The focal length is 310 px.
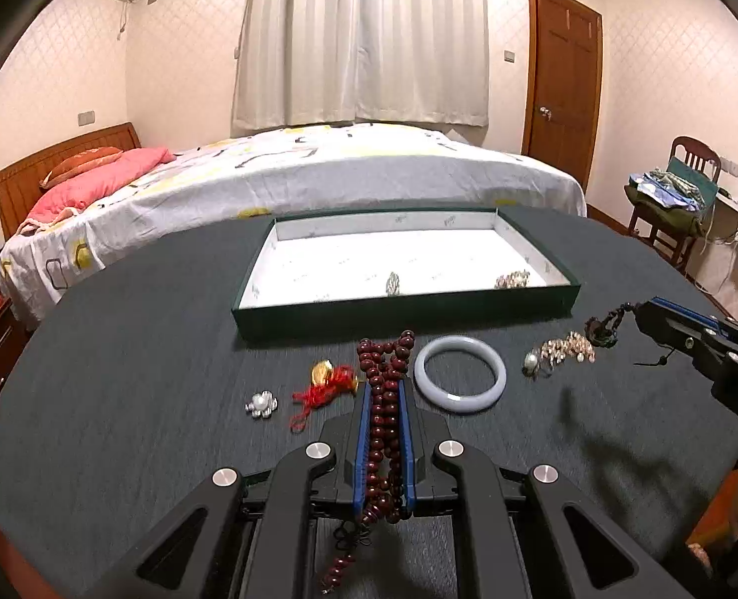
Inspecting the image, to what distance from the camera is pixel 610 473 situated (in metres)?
0.13

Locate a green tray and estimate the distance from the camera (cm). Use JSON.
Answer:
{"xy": [405, 314], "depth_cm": 25.1}

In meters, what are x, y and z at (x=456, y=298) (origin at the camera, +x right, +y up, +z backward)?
(0.071, 0.001, -0.245)

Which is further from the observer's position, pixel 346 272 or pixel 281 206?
pixel 281 206

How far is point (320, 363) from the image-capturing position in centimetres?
21.9

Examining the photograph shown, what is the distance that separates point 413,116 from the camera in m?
1.69

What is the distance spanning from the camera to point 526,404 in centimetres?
19.0

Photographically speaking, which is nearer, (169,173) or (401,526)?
(401,526)

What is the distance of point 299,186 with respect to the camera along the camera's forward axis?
0.60 metres

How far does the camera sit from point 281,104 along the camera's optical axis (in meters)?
1.59

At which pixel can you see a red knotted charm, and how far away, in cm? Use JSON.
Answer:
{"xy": [326, 388], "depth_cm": 20.3}

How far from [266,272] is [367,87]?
1.80 metres

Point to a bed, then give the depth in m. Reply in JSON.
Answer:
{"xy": [280, 180], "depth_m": 0.595}

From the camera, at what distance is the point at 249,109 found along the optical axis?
1.55 metres

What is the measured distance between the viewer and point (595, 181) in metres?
2.04

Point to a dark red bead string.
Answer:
[382, 429]

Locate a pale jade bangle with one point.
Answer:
[460,373]

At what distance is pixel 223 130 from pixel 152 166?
69.7cm

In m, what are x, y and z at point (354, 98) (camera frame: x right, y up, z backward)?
(-0.108, 1.259, -1.619)

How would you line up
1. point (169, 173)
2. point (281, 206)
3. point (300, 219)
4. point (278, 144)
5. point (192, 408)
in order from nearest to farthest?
1. point (192, 408)
2. point (300, 219)
3. point (281, 206)
4. point (169, 173)
5. point (278, 144)

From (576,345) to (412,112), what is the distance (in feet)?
6.22

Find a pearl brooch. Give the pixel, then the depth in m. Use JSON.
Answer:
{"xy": [262, 403], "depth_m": 0.194}

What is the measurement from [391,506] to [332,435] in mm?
36
